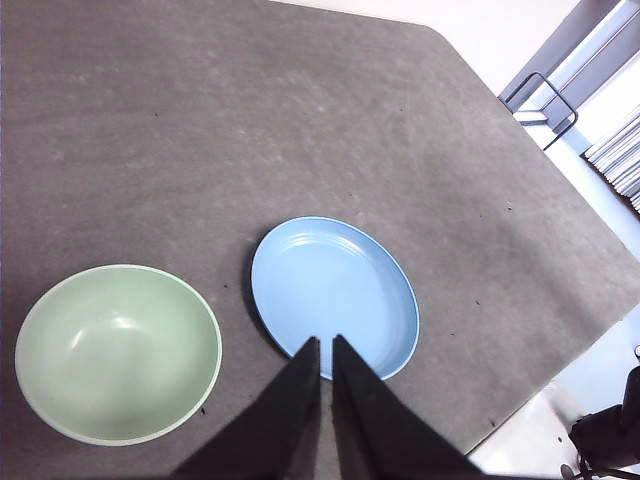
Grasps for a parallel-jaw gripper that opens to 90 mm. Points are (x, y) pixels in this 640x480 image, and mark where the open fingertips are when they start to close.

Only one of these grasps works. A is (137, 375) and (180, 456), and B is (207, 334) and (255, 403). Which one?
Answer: A

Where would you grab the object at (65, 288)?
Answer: [[63, 271], [88, 334]]

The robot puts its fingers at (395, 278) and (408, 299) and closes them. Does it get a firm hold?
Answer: No

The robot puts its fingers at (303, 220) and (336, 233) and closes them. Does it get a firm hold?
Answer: No

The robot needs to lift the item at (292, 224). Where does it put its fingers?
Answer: [[317, 212], [322, 241]]

